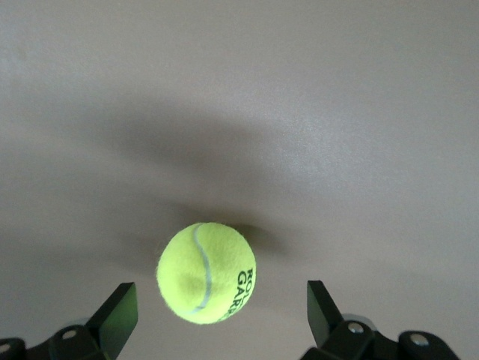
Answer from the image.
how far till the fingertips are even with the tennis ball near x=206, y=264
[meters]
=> 0.012 m.
